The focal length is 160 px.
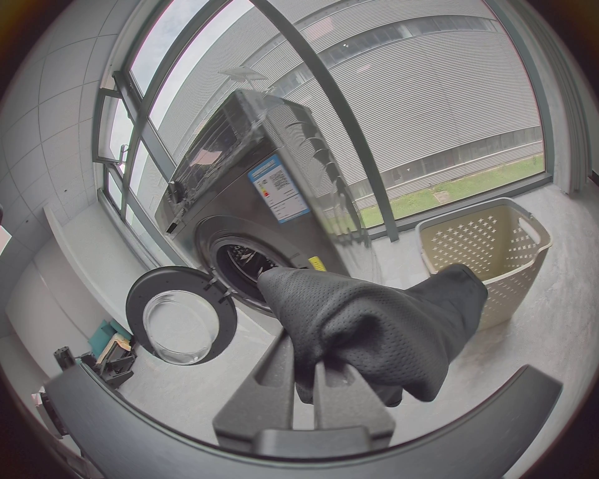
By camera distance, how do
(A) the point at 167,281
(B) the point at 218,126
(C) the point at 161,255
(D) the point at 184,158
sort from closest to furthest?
(B) the point at 218,126 < (D) the point at 184,158 < (A) the point at 167,281 < (C) the point at 161,255

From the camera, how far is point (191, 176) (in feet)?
0.977

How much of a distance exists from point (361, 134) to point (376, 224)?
595 mm

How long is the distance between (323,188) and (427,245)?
1.365 feet

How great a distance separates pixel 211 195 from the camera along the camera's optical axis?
1.030 ft

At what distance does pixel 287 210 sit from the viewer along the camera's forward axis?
28.2 centimetres

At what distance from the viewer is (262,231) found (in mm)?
343

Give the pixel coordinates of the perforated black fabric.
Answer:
[374, 330]

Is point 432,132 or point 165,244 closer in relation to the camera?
point 432,132

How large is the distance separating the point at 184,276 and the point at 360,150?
92.5cm

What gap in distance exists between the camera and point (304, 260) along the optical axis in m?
0.350

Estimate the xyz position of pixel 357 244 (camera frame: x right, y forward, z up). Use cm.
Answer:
(16.2, 44.1, -1.5)

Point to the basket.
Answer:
(492,243)

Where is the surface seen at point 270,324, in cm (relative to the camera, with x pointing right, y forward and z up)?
(-13.8, 69.3, -39.9)

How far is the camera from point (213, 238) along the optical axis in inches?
16.94

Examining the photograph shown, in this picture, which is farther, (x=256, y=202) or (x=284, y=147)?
(x=256, y=202)

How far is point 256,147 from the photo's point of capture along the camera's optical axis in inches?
8.91

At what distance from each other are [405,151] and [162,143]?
203.0 centimetres

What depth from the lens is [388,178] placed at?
2.862 feet
